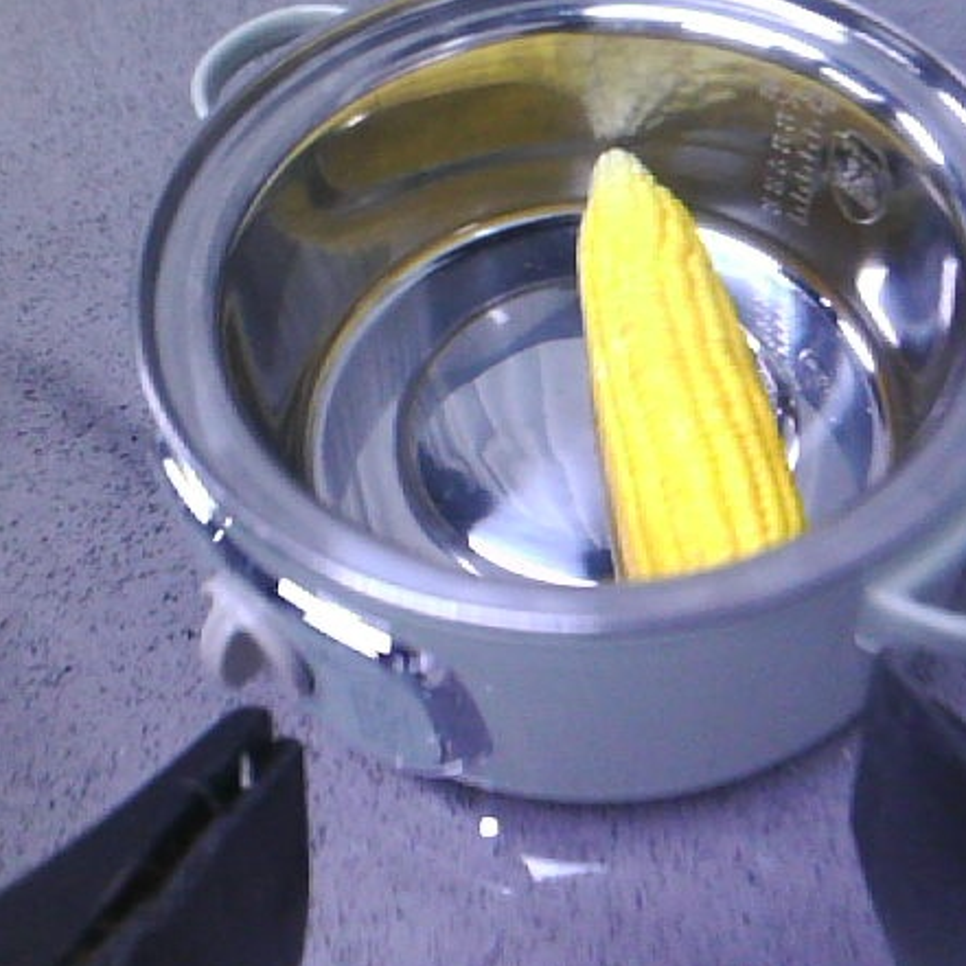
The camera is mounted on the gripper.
the yellow corn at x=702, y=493 left/right from fingers: Right: 3.4 centimeters
remaining gripper advance to the yellow corn: 15.6 centimeters
